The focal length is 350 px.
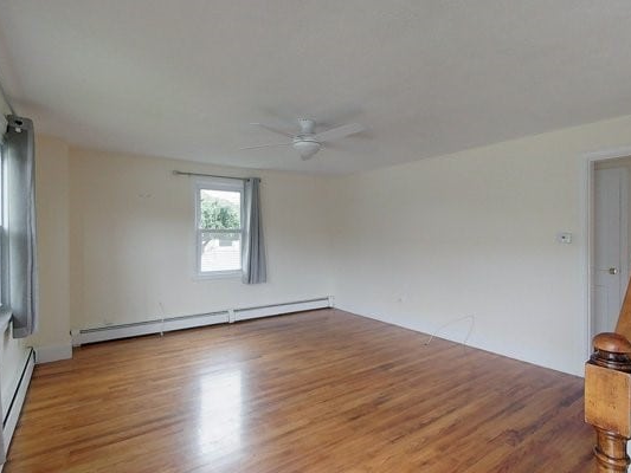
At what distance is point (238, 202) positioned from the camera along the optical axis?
18.4 ft

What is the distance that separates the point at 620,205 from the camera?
144 inches

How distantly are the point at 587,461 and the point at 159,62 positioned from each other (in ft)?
11.7

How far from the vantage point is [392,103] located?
2743mm

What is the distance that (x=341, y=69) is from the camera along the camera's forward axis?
2.20 m

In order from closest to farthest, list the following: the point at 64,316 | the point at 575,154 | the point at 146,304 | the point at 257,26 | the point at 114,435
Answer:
1. the point at 257,26
2. the point at 114,435
3. the point at 575,154
4. the point at 64,316
5. the point at 146,304

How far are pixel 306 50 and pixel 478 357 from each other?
3.56 meters

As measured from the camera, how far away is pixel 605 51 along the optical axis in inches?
75.2

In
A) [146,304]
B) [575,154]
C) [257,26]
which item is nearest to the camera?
[257,26]

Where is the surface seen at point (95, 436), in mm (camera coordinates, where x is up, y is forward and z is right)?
(-1360, 2428, -1487)

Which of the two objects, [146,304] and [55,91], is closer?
[55,91]

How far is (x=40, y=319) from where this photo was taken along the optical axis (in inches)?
152

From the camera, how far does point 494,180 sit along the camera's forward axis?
13.0 ft

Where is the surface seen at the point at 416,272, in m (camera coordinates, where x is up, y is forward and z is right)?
(-0.52, 4.91, 1.45)

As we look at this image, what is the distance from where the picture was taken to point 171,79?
2401mm

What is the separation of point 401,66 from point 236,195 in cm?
390

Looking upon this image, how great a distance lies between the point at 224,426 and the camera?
8.28 feet

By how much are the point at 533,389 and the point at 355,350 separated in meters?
1.83

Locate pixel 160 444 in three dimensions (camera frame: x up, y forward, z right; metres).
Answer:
(-1.36, 2.33, -1.01)

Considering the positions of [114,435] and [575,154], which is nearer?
[114,435]

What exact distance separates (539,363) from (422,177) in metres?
2.65

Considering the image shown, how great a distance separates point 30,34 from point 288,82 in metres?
1.40

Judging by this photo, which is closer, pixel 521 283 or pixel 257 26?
pixel 257 26
